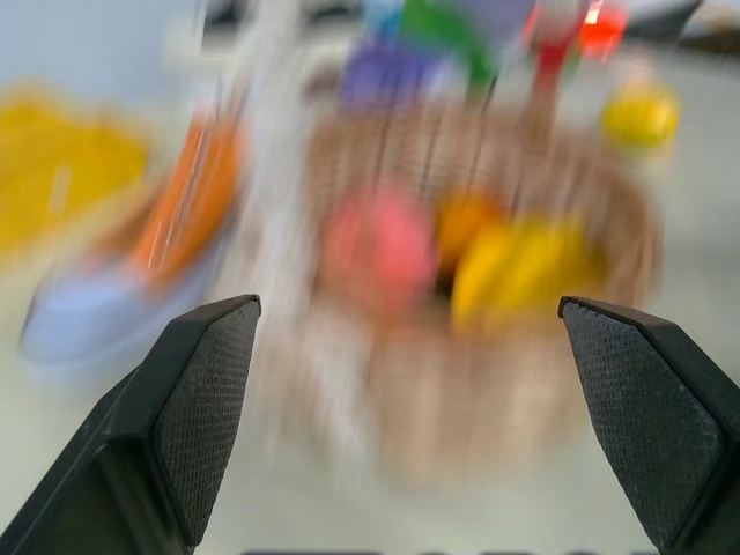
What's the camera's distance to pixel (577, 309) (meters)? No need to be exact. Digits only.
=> 0.10
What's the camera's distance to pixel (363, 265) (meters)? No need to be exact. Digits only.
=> 0.26
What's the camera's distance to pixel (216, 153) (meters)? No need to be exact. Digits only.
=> 0.30
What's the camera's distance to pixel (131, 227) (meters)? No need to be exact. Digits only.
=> 0.27
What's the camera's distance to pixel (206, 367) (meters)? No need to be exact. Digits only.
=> 0.07
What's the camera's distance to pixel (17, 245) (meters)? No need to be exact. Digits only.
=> 0.35
